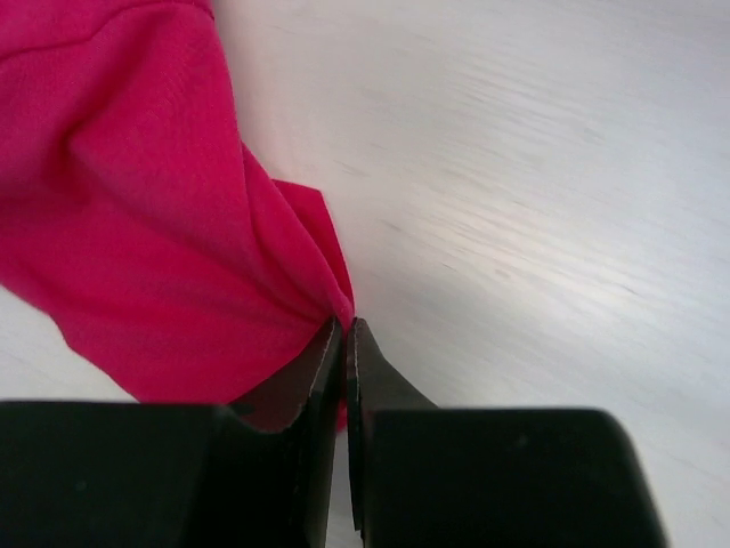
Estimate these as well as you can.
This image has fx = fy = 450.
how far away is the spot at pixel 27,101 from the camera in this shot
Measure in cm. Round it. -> 16
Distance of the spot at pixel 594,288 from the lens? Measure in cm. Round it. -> 14
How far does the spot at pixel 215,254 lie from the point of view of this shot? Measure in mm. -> 154
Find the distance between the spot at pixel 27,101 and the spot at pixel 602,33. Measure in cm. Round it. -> 20
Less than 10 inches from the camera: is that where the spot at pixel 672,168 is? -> Yes
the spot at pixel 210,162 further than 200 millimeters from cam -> No
